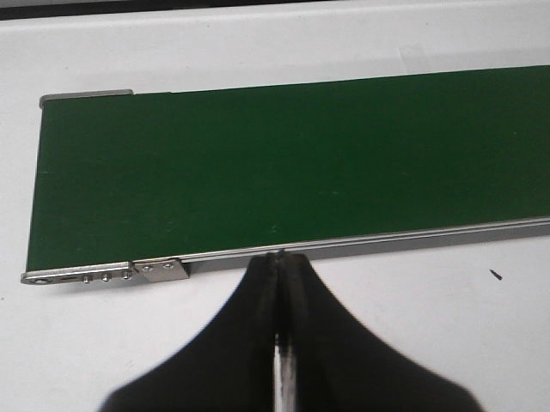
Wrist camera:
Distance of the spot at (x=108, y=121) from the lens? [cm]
36 cm
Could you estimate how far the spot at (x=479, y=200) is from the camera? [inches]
14 in
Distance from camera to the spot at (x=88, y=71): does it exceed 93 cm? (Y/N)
N
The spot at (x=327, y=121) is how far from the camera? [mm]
374 mm
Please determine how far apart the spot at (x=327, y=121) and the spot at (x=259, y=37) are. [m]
0.18 m
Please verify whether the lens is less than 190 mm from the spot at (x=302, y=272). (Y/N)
Y
